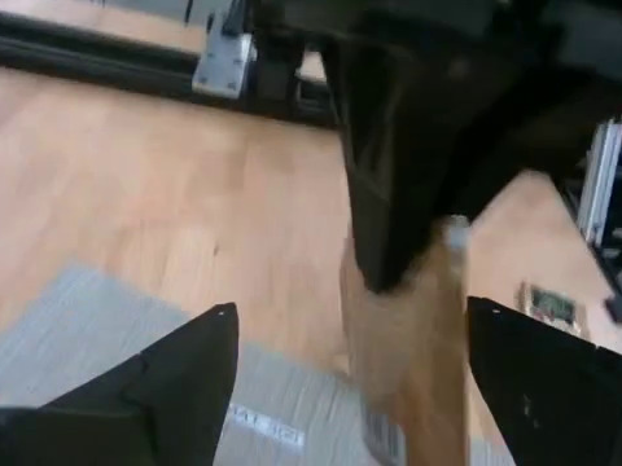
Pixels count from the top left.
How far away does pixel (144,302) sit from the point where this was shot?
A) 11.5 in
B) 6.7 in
A
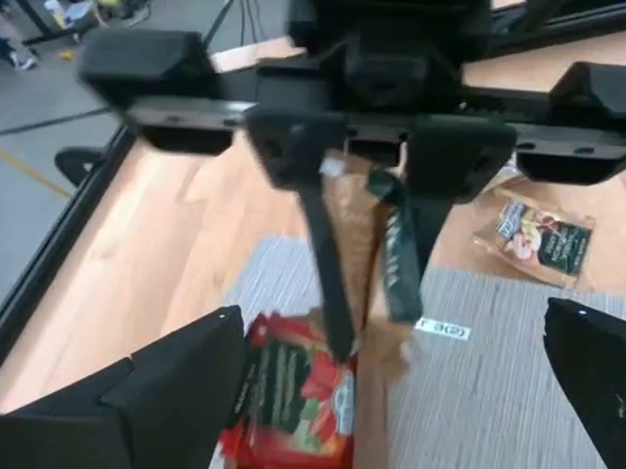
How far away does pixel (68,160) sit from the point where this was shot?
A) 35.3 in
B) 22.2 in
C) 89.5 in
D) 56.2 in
B
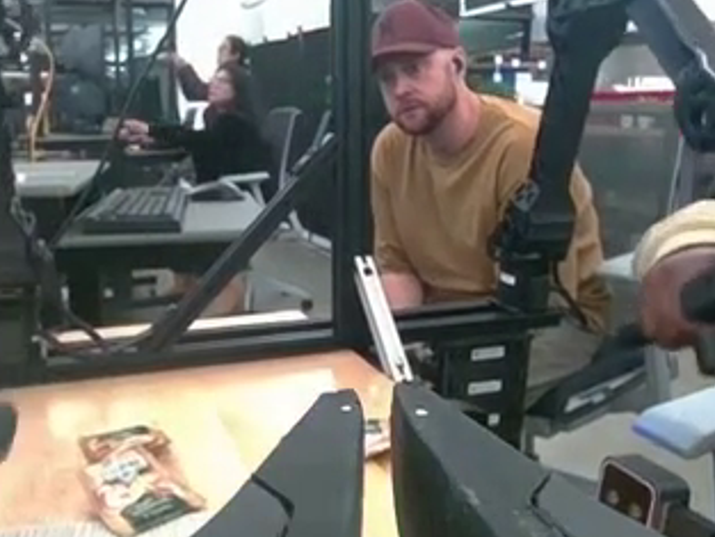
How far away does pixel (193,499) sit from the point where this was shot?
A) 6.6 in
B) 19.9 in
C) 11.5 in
B
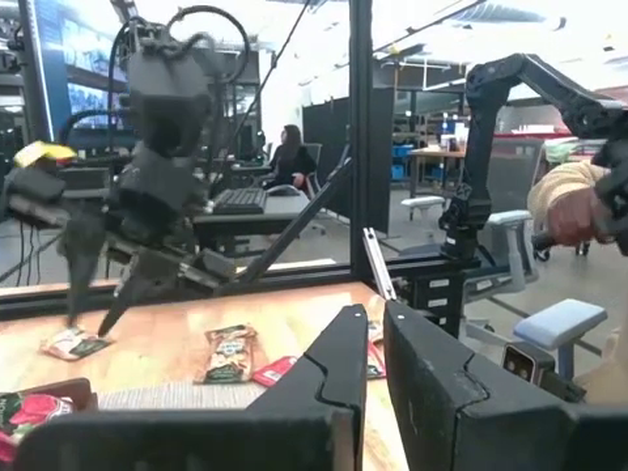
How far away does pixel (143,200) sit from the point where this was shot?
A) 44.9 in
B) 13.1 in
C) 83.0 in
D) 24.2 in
B
